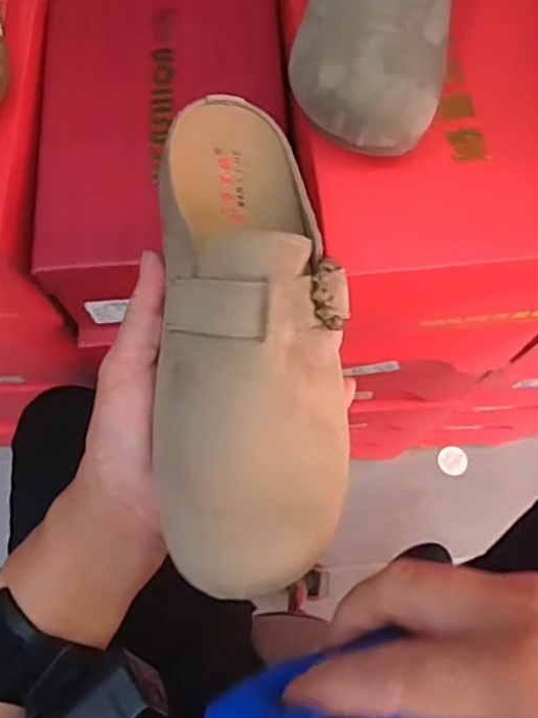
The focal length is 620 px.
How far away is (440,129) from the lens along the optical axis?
1.265 ft

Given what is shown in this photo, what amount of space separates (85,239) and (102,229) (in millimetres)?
14

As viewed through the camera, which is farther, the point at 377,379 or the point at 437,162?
the point at 377,379

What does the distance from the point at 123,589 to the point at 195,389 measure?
113mm

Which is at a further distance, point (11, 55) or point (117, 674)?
point (11, 55)

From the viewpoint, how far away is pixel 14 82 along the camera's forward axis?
1.438 ft

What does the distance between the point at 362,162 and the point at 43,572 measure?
28.3 cm

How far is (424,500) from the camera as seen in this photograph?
1011mm

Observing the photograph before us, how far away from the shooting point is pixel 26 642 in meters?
0.28

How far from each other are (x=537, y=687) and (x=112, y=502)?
0.591 ft

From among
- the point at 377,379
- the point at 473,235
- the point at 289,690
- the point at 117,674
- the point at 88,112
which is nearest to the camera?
the point at 289,690

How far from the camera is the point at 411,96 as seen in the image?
335mm

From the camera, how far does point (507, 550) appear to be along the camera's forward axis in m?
0.58

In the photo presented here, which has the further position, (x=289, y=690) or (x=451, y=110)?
(x=451, y=110)

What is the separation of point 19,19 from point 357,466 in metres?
0.77

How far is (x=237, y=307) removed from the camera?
240 mm

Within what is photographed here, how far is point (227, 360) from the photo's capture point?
0.798ft

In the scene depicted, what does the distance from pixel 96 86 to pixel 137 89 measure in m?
0.03

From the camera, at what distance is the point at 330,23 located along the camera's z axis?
350 millimetres

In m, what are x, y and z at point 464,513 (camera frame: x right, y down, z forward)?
(0.313, 0.247, 1.018)

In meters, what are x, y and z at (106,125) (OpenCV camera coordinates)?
(-0.117, -0.168, 0.441)

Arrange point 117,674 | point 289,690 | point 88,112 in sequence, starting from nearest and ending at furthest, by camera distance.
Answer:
point 289,690 < point 117,674 < point 88,112

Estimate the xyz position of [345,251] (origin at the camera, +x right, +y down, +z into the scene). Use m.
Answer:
(0.044, -0.063, 0.366)
